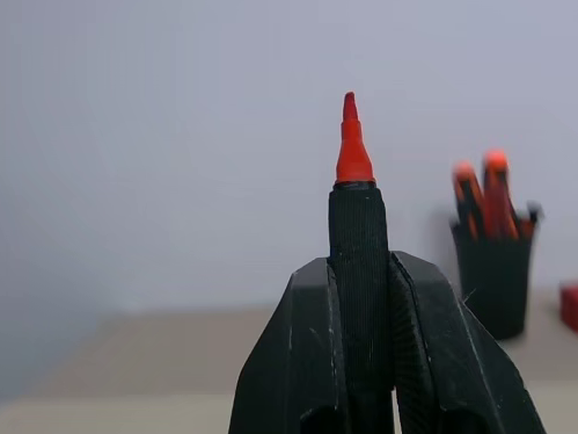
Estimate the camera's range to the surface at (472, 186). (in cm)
47.7
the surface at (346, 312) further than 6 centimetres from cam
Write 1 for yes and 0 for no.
1
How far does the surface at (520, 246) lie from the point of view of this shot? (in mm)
430
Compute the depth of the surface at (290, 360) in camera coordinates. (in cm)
6.5
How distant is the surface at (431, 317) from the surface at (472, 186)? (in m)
0.447
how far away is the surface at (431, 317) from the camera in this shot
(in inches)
2.7
